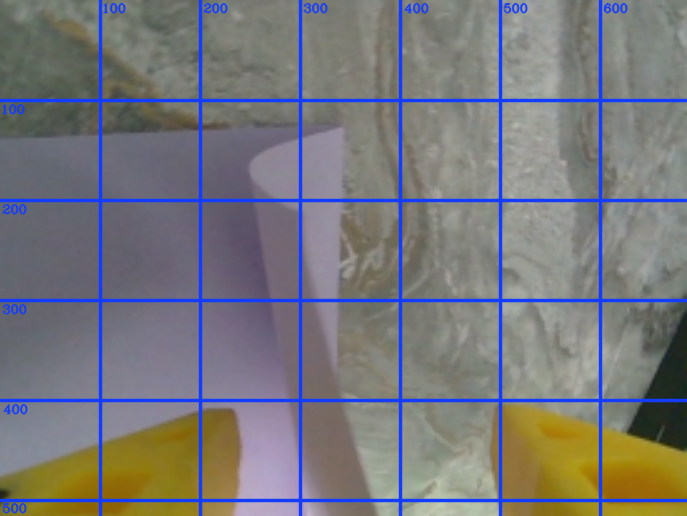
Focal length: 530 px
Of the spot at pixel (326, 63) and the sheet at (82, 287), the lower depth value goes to the sheet at (82, 287).
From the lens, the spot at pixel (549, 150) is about 22 cm away.
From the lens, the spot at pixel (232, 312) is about 13 cm away.
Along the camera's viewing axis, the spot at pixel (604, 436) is 8 cm out.
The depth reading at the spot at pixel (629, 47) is 24 cm.
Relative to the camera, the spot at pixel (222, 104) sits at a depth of 12 cm.
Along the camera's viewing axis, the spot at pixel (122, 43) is 10 cm out.
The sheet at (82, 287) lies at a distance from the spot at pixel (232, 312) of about 4 cm.
